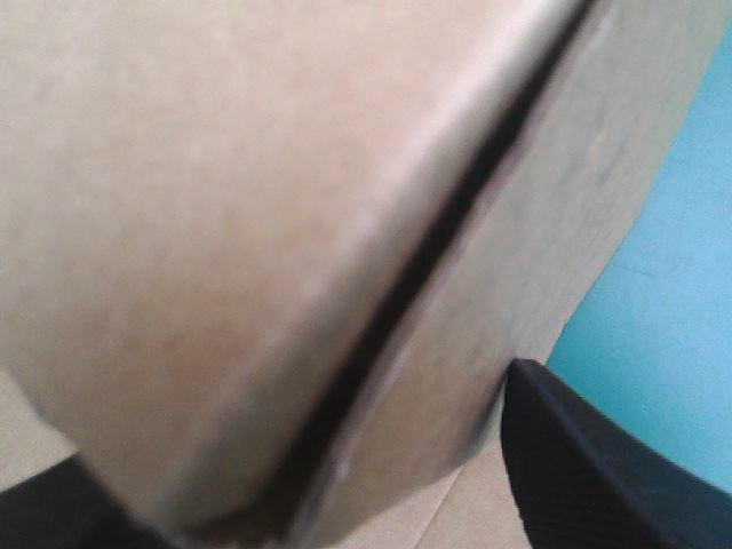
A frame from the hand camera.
how far is it the point at (711, 167) to the point at (540, 370)
[A] 2 cm [B] 4 cm [C] 7 cm [D] 13 cm
-> D
Please tell me the depth of the point at (711, 167) as seen from the camera.
[A] 20 cm [B] 31 cm
-> A
Would the point at (0, 508) be more than 8.5 cm from the camera in this shot?
[A] Yes [B] No
-> B
What's the z-distance of the point at (665, 424) from the camera?
[A] 3 cm [B] 20 cm [C] 5 cm [D] 10 cm
-> B
depth of the point at (716, 55)
[A] 11 cm [B] 21 cm
-> B
